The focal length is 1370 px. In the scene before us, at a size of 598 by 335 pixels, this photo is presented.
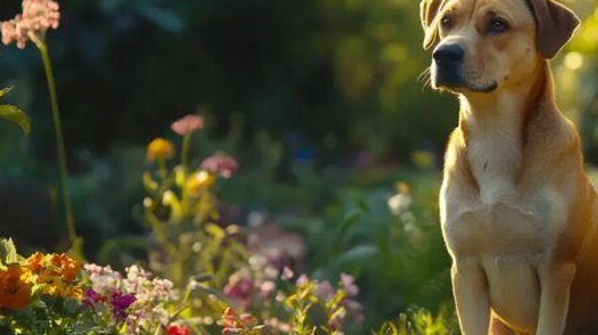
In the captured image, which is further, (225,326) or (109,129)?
(109,129)

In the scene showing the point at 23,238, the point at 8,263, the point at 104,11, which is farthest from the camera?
the point at 104,11

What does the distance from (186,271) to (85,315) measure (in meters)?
2.87

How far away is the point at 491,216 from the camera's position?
4.89 m

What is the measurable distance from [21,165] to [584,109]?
4.84 metres

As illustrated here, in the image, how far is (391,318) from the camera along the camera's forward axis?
717 centimetres

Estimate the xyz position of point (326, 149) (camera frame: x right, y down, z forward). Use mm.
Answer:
(247, -162, 12410)

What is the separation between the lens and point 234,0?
12303 millimetres

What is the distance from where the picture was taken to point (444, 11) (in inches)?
199

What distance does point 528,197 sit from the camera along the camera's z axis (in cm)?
486

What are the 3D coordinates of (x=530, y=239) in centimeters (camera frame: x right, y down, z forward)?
(83, 26, 488)

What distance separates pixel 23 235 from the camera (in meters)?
9.45

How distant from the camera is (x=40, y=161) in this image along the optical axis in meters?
10.9

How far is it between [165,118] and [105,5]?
3.65 feet

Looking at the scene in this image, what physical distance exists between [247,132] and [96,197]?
2.66m

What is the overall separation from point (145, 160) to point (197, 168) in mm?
404

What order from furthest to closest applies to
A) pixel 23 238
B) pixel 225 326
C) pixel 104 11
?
pixel 104 11 → pixel 23 238 → pixel 225 326

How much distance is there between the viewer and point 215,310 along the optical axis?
6425mm

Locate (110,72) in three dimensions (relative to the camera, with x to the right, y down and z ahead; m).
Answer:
(-1.56, -0.79, 11.50)

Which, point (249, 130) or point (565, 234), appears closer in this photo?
point (565, 234)

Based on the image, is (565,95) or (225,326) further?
(565,95)

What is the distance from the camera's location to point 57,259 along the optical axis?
444 centimetres

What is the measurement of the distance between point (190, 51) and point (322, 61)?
4.56 feet
